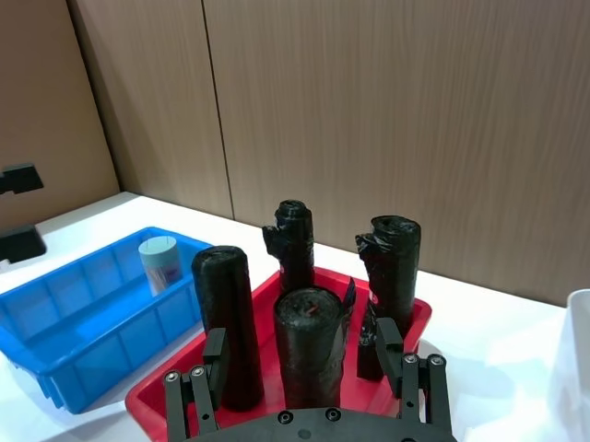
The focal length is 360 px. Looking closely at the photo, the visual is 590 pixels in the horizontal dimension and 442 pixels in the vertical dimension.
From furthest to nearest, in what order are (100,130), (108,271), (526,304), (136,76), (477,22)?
1. (100,130)
2. (136,76)
3. (108,271)
4. (526,304)
5. (477,22)

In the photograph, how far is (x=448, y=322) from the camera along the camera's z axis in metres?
0.443

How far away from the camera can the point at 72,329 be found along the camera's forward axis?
0.464m

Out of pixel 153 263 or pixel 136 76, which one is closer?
pixel 153 263

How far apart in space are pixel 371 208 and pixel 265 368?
28.5 centimetres

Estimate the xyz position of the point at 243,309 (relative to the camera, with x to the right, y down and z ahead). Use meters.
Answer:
(-0.041, 0.073, 0.300)

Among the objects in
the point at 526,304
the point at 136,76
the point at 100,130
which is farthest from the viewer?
the point at 100,130

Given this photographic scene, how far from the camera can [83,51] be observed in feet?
2.611

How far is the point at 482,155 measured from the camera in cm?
43.6

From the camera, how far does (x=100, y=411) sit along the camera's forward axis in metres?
0.356

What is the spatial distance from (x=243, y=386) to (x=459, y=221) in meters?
0.345

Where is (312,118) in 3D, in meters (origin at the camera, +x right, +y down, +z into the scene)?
(0.030, -0.156, 0.549)

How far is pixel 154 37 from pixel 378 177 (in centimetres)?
49.2

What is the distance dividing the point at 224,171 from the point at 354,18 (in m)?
0.364

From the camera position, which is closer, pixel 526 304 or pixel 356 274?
pixel 526 304

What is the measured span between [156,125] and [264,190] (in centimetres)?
29.5

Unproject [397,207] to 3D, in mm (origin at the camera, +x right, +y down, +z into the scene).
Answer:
(152, -20, 529)

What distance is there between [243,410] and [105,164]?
75.9 centimetres

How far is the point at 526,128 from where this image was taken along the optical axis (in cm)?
40.0

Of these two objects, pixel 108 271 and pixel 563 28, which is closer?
pixel 563 28

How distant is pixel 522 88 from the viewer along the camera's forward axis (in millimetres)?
388

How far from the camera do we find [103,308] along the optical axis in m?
0.499

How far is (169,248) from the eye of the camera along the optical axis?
474mm
